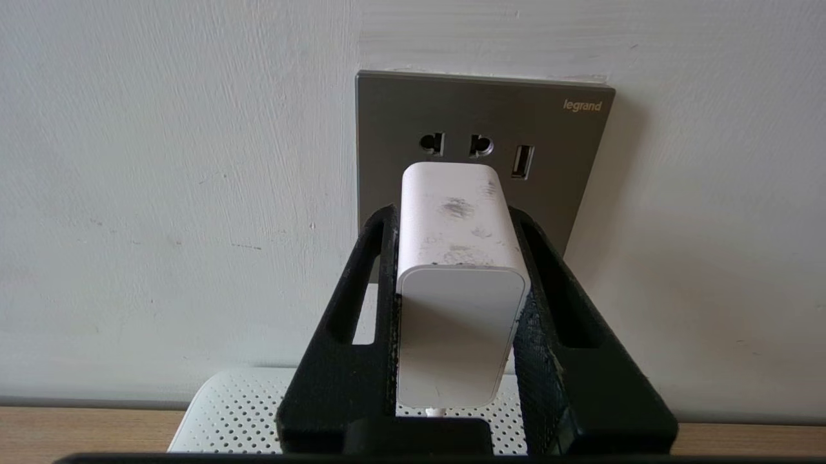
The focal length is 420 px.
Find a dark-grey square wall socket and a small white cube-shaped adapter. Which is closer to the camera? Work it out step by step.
Dark-grey square wall socket: at (484, 116), depth ≈ 13.7 cm
Small white cube-shaped adapter: at (455, 289), depth ≈ 8.5 cm
Depths: 8.5 < 13.7
Closer: small white cube-shaped adapter
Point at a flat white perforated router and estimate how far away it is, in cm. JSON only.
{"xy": [232, 412], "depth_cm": 20.1}
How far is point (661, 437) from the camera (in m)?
0.064
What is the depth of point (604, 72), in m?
0.136
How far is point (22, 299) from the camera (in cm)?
19.8
